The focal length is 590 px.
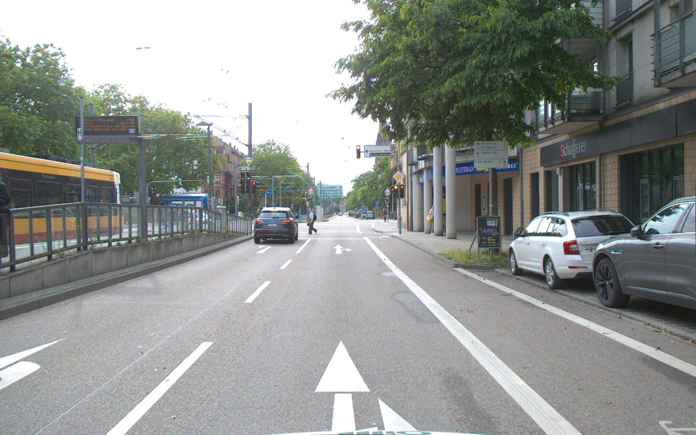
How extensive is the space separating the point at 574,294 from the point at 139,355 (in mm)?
7907

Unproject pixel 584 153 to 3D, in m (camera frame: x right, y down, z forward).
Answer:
(8.63, -2.15, 21.86)

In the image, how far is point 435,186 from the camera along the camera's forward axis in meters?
32.8

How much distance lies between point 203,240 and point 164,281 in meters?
9.30

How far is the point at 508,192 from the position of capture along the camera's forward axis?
32575 mm

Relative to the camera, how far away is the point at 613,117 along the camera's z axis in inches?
768

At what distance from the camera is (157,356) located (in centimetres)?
615

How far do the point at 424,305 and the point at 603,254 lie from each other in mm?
3106

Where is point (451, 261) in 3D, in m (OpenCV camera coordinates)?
(2.96, 1.38, 17.66)

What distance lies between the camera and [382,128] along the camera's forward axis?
19651mm

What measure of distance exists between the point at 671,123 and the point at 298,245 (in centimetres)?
1518

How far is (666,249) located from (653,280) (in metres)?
0.49

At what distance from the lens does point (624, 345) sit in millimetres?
6685

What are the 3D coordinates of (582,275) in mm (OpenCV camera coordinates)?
(4132, 1060, 10573)

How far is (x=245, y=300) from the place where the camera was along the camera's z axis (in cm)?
997

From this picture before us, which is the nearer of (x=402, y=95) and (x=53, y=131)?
(x=402, y=95)

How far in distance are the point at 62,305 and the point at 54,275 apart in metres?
1.27

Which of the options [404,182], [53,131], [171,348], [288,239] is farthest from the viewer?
[53,131]

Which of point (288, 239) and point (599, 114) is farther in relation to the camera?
point (288, 239)

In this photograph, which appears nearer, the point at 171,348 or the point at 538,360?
the point at 538,360

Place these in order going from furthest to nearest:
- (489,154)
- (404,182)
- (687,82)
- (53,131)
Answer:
(53,131), (404,182), (489,154), (687,82)

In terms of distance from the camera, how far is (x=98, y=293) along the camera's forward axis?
10645mm

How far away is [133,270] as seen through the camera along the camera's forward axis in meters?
13.4
